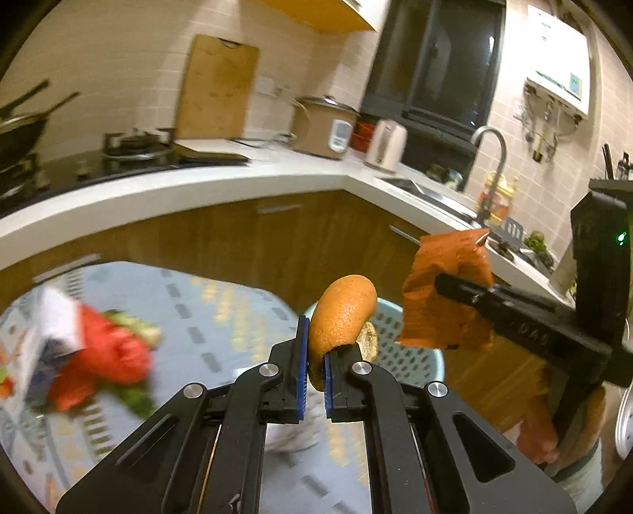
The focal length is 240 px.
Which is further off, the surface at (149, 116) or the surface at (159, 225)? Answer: Looks like the surface at (149, 116).
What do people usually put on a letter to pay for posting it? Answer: A postage stamp
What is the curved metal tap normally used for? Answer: It is used to run water into the sink for washing and rinsing.
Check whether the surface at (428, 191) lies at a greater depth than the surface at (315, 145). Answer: Yes.
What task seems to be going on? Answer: Picking up a rounded orange-brown food item
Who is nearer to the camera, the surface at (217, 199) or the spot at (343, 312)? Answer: Should be the spot at (343, 312).
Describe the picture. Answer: A black gripper holds a rounded orange-brown item in a kitchen with wooden cabinets and a white counter, while another gripper on the right holds an orange bag.
